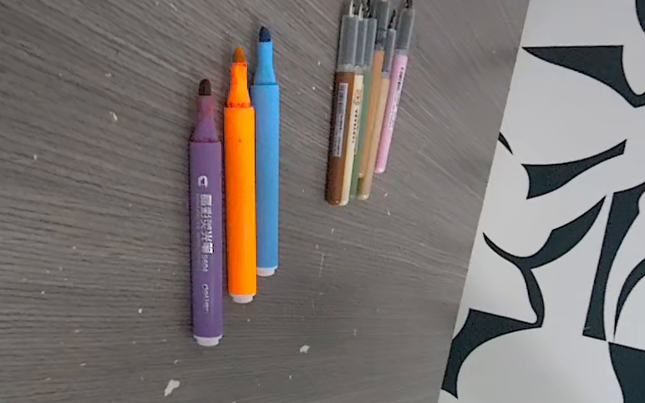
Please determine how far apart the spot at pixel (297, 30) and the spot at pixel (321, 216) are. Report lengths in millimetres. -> 114 millimetres
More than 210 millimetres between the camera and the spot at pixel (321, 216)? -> yes
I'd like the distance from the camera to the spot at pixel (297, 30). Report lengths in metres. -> 0.340 metres
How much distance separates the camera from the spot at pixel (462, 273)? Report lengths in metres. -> 0.711 metres
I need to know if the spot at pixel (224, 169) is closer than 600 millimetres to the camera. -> yes
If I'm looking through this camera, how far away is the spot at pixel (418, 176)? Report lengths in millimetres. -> 540 millimetres
